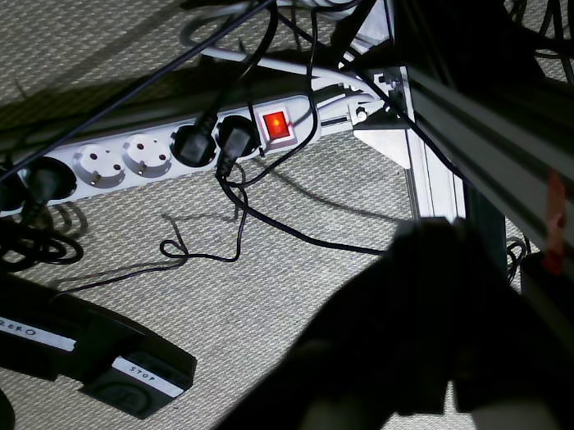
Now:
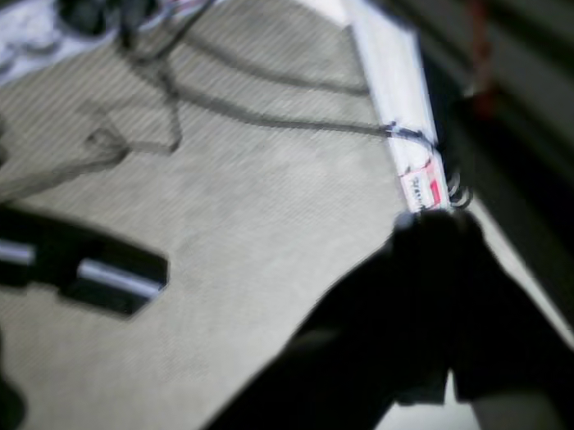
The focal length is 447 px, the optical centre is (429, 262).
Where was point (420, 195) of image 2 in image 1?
hidden
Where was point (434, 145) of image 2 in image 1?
hidden
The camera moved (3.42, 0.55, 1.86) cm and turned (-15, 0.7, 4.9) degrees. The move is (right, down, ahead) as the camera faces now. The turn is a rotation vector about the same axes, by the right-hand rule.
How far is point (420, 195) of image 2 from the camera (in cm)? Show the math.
Same point in image 1: hidden, so can't triangulate
Estimated depth: about 62.9 cm
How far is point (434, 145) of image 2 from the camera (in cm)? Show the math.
Same point in image 1: hidden, so can't triangulate
Estimated depth: about 58.0 cm
